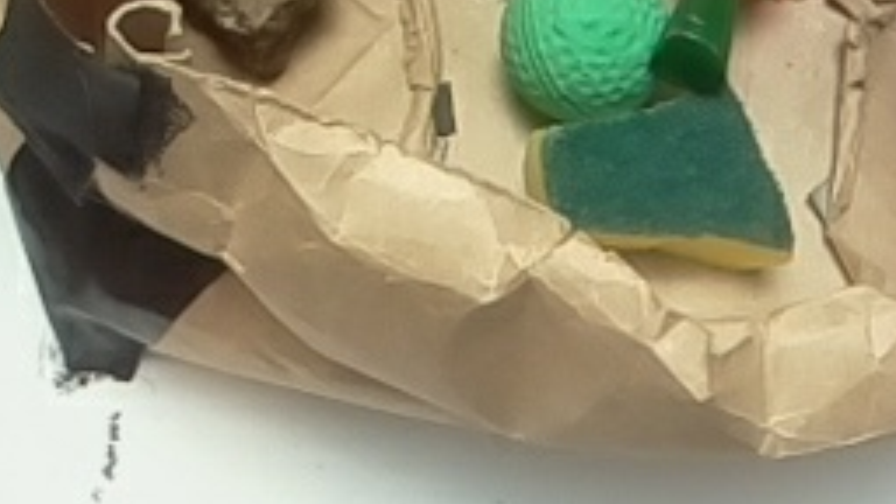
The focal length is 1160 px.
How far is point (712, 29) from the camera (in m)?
0.262
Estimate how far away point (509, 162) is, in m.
0.294
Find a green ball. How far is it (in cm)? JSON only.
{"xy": [586, 12], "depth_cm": 26.8}
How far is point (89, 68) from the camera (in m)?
0.191
